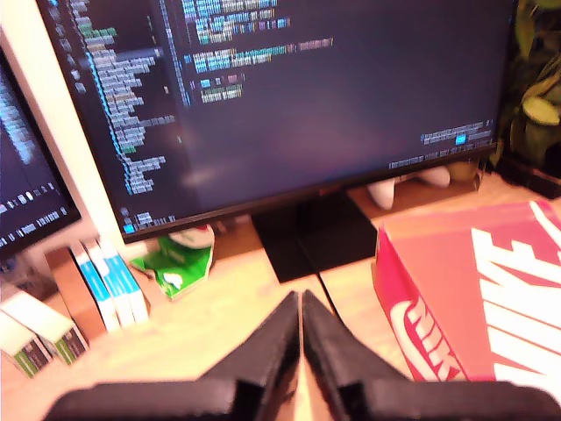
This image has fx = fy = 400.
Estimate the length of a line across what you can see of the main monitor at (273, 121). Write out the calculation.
Actual size ≈ 55.1 cm
Edge pixels: (80, 121), (496, 121)
Apparent size = 496 - 80 = 416 px
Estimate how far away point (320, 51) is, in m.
0.464
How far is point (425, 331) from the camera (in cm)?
40.7
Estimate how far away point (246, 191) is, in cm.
51.8
